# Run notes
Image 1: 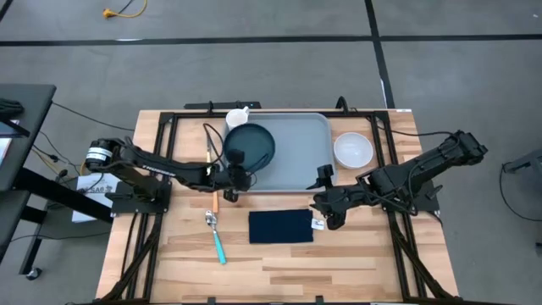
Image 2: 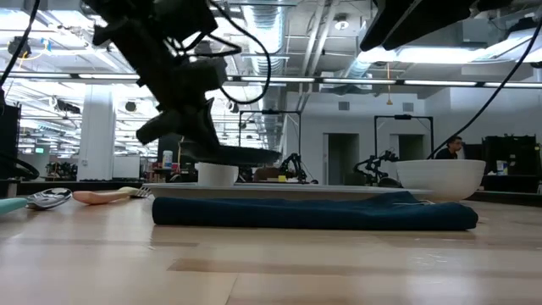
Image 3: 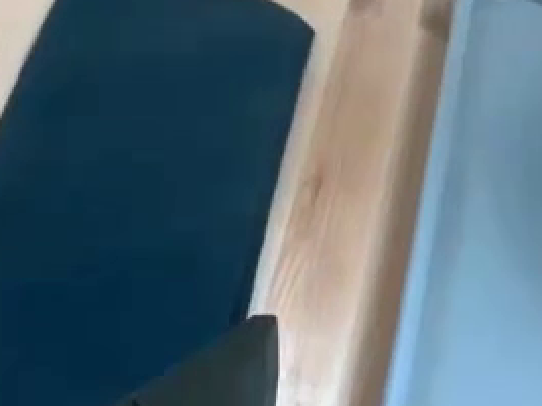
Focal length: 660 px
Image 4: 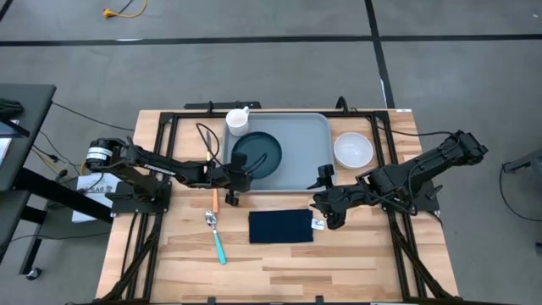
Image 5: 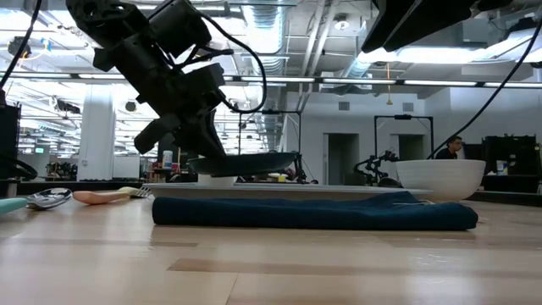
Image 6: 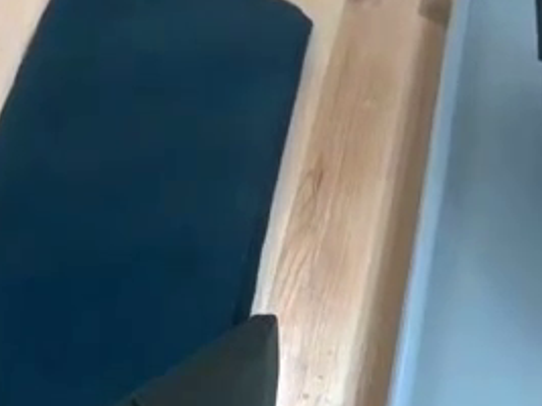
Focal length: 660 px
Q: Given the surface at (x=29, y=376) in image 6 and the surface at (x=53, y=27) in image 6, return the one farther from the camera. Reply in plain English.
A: I'd go with the surface at (x=53, y=27) in image 6.
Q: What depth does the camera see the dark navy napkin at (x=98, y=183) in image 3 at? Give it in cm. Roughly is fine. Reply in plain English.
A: The camera is 29 cm from the dark navy napkin at (x=98, y=183) in image 3.
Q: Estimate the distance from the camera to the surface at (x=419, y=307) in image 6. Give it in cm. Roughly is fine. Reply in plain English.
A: The surface at (x=419, y=307) in image 6 sits about 29 cm away.
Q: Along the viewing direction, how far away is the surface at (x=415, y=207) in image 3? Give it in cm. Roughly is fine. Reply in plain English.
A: It's roughly 34 cm from the lens.
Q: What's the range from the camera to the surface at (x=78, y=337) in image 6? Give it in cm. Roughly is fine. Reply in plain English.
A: The camera is 27 cm from the surface at (x=78, y=337) in image 6.
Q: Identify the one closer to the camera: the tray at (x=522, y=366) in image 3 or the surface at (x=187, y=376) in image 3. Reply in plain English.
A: The surface at (x=187, y=376) in image 3 is the nearer one.
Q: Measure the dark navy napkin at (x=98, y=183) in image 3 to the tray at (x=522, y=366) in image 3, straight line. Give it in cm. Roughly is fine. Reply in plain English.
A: Somewhere around 22 cm.
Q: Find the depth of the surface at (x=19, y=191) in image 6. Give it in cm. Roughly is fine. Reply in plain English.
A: Roughly 28 cm.
